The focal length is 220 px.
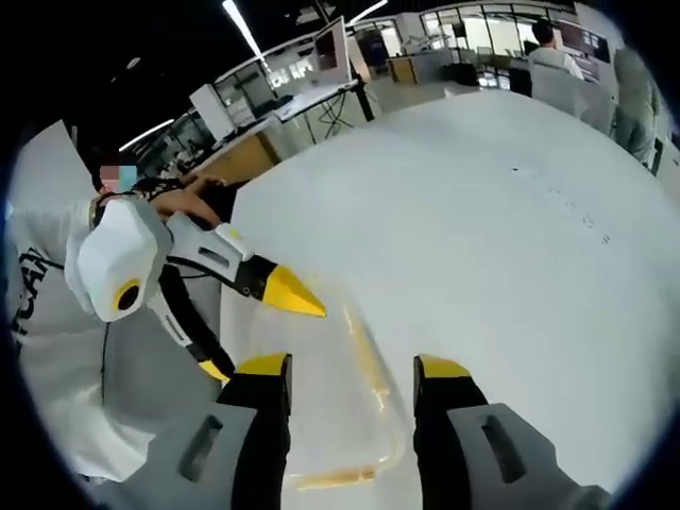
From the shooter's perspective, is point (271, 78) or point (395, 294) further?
point (271, 78)

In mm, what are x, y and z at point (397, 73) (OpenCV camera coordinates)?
(1065, -3971, 3540)

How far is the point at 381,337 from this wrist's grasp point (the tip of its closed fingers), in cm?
10.9

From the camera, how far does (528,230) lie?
9.30 inches

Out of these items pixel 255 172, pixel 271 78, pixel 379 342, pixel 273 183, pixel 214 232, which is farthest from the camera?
pixel 271 78

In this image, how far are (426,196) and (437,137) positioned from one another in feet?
0.792

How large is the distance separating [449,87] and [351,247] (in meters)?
4.645

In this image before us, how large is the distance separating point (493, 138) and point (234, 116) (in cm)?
505.4

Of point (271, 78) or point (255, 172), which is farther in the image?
point (271, 78)

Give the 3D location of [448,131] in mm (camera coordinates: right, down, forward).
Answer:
(255, -323, 464)

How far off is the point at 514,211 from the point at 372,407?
1.046 feet

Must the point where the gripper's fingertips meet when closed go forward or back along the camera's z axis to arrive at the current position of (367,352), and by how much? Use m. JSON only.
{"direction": "forward", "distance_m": 0.097}

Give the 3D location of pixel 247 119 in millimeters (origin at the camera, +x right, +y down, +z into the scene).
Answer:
(-2134, -2929, 3731)

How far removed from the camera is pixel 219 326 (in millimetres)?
337

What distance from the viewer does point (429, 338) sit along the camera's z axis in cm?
21.1

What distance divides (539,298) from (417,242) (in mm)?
176

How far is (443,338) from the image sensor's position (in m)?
0.205

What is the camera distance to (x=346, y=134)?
2.102 ft

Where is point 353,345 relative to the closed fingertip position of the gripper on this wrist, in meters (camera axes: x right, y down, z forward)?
(-0.006, 0.041, 0.106)

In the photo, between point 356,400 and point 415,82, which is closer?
point 356,400

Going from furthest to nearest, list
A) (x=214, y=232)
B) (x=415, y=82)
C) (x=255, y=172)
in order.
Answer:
(x=415, y=82), (x=255, y=172), (x=214, y=232)

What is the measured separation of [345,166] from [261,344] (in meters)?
0.412

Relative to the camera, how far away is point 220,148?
1.546 meters

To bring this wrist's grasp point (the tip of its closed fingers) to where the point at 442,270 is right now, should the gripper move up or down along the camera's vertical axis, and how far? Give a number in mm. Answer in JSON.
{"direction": "up", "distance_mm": 41}

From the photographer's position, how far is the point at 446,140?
43.6 centimetres

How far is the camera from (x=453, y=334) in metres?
0.204

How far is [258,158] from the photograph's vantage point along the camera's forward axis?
171.3 cm
